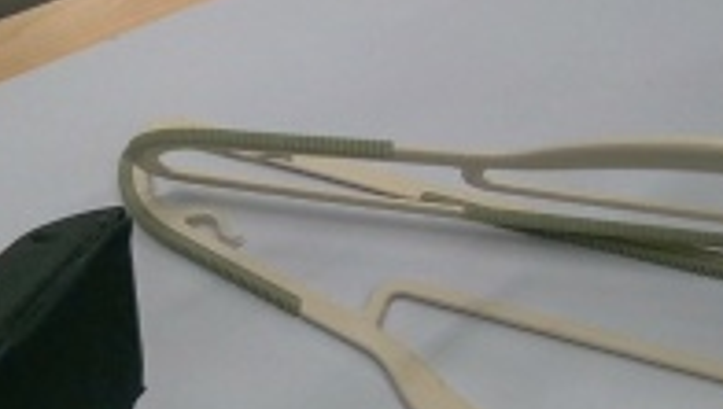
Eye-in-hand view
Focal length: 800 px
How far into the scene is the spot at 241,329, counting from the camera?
29.6 cm.
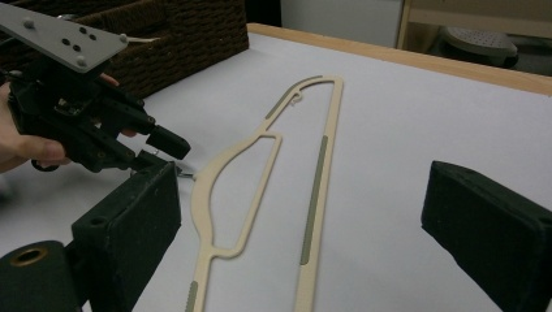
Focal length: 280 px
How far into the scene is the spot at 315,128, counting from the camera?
32.4 cm.
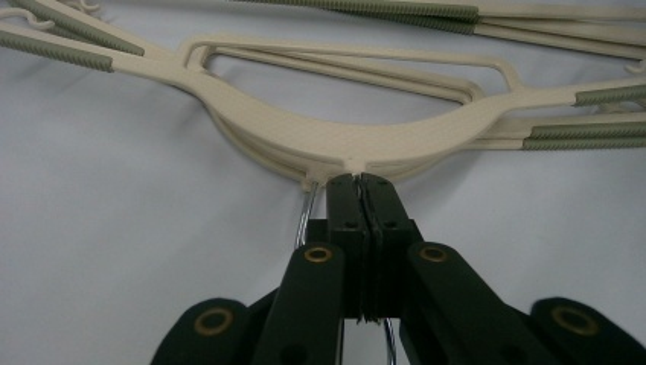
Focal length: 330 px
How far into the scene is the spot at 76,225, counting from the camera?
14.3 cm.
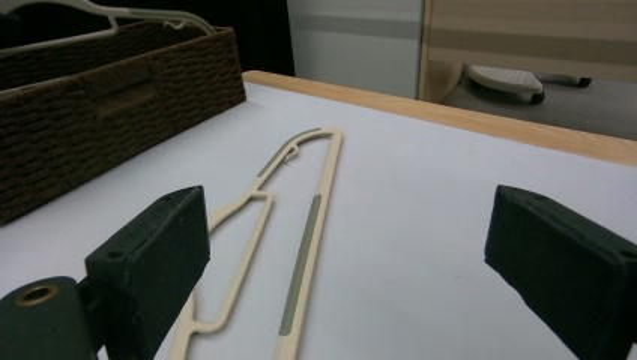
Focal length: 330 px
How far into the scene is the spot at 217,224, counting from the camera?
32.3 cm.
